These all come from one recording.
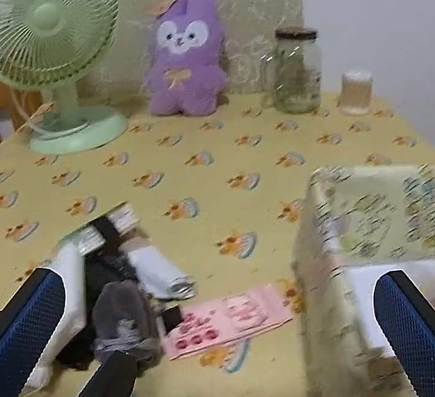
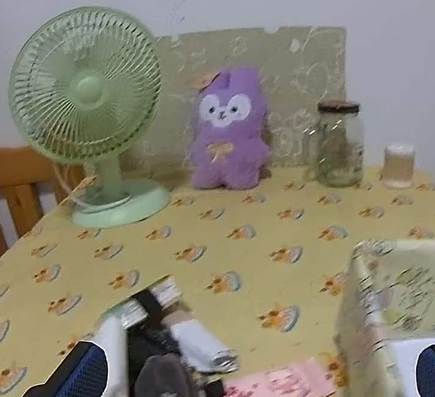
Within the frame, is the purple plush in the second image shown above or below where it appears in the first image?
below

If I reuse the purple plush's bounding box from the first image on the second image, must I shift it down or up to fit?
down

